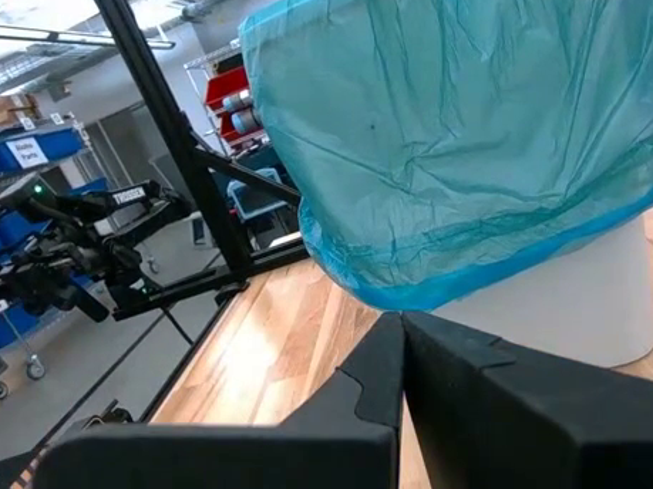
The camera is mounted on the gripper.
Depth reading at point <313, 236> in inches? Digits only.
Answer: 12.4
please estimate depth for point <606, 356>
(Unit: inches) Digits only.
Answer: 11.8
Less than 5 inches from the camera: is that where point <434, 320> is?
Answer: yep
Can you tell how far point <502, 132> is from the camera in inches? Digits only.
Answer: 9.5
